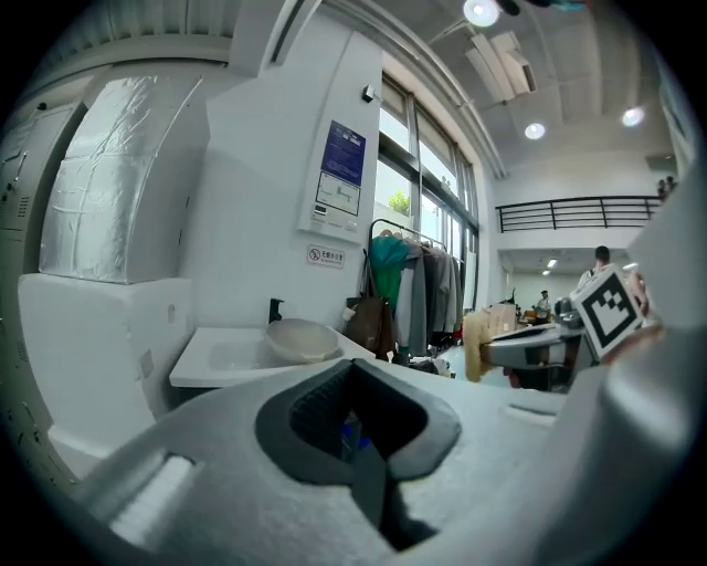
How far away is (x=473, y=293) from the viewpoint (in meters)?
3.42

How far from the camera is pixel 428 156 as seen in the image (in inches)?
85.61

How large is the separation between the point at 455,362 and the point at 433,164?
10.463 feet

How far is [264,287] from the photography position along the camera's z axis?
0.80 meters

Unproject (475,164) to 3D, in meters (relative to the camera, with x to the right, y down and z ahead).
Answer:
(3.283, -3.120, 3.362)

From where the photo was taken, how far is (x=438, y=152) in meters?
2.45

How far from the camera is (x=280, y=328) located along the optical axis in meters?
0.71

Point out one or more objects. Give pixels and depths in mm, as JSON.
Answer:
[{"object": "sponge", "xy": [477, 345], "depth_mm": 185}, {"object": "sink", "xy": [301, 341], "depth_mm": 752}]

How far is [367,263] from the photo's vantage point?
109.0 centimetres

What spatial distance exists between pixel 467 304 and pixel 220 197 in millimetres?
4206

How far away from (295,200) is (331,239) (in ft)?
1.03

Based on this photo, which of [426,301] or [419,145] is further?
[419,145]

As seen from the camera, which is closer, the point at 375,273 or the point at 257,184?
the point at 257,184

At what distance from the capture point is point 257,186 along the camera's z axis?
740mm

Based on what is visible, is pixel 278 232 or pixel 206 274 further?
pixel 278 232

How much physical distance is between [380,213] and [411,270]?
0.89m

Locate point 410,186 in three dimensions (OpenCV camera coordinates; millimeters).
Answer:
(762, -1254, 2001)

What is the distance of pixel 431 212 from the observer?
2.25 metres
